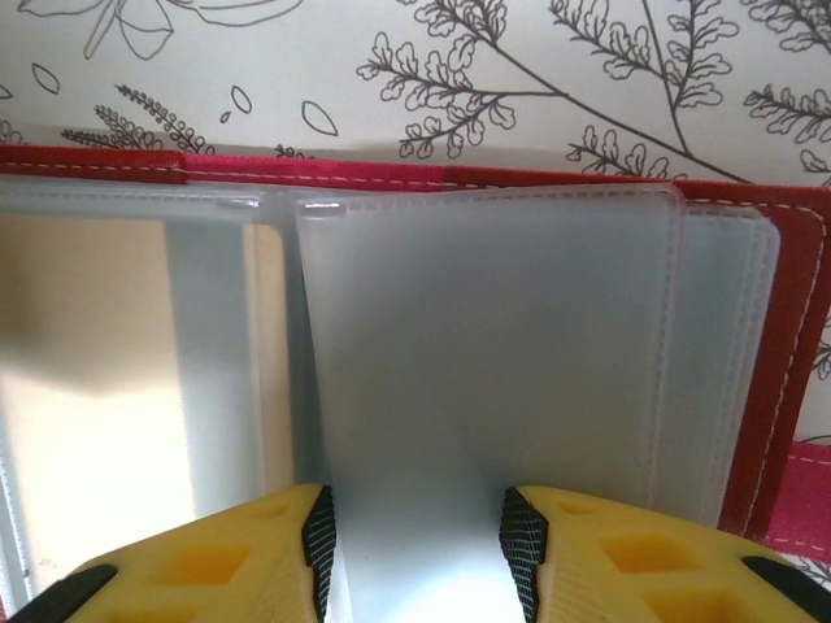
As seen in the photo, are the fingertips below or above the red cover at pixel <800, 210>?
Below.
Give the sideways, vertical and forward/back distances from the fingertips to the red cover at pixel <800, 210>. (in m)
Right 0.055 m / up 0.054 m / forward 0.004 m.
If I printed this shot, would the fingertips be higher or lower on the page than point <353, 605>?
Higher.
